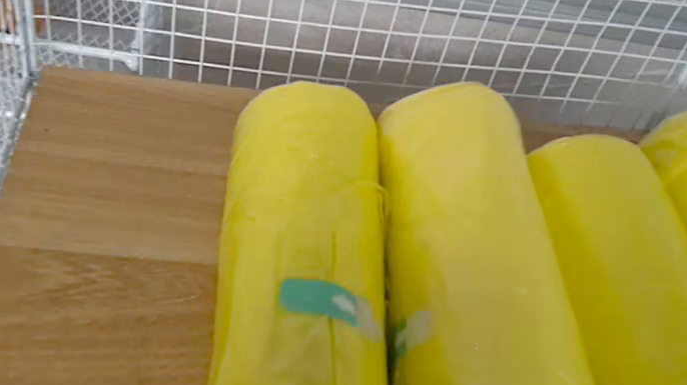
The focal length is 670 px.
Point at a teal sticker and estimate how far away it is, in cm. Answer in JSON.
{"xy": [317, 298], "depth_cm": 16.5}
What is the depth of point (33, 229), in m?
0.227
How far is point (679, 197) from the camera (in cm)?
22.6
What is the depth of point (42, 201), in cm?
23.6
